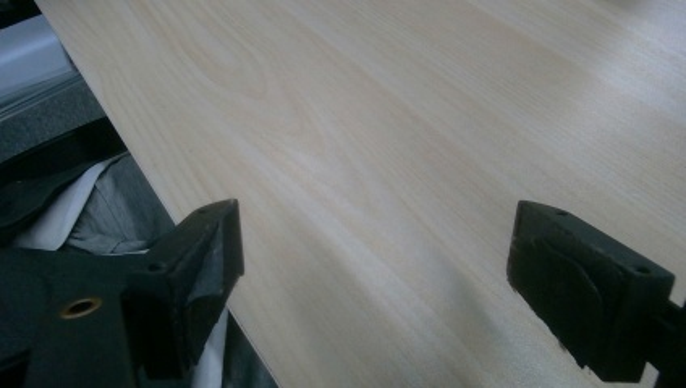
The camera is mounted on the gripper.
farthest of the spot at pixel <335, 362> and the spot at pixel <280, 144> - the spot at pixel <280, 144>
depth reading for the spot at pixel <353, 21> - 19.6 cm
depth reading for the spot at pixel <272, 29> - 19.6 cm
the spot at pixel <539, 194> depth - 14.1 cm
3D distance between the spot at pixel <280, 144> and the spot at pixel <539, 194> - 11.1 cm
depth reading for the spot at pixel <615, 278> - 6.4 cm
